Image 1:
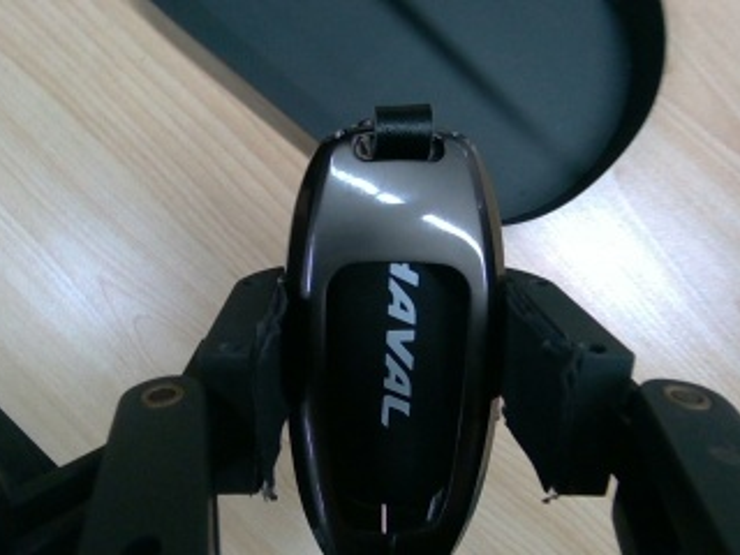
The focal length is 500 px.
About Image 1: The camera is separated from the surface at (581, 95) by 253 mm.
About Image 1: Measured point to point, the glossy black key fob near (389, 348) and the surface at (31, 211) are 272 mm apart.
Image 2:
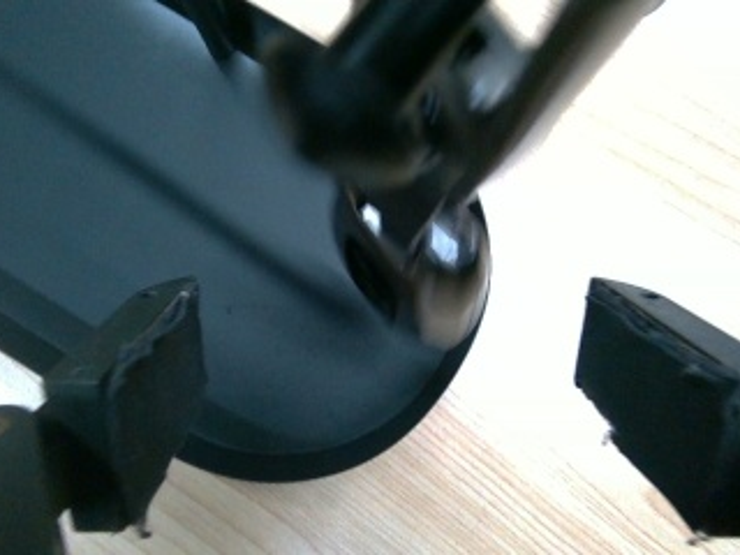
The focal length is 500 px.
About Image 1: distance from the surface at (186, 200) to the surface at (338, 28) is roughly 119 mm
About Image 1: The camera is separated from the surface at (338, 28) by 254 mm.
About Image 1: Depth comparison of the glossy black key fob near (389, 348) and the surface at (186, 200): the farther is the surface at (186, 200).
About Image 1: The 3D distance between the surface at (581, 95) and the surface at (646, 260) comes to 89 mm.
